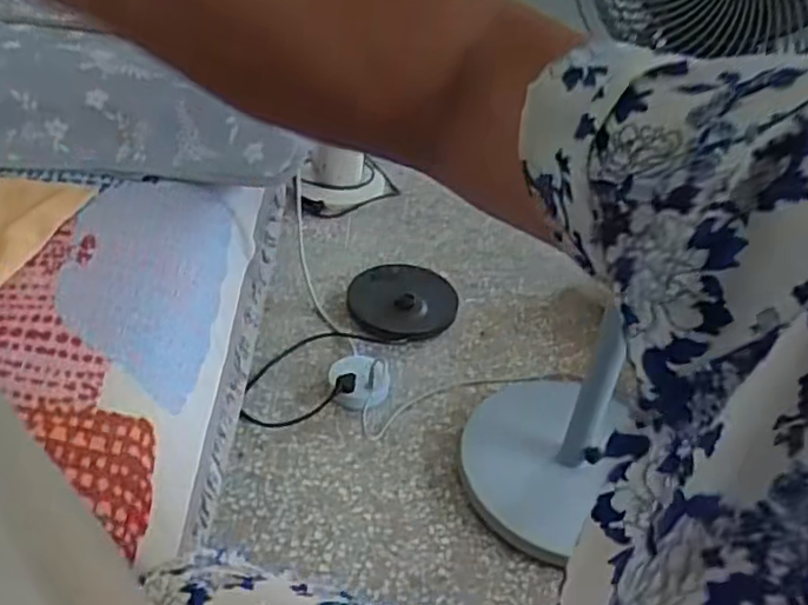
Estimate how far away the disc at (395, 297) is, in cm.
140.8
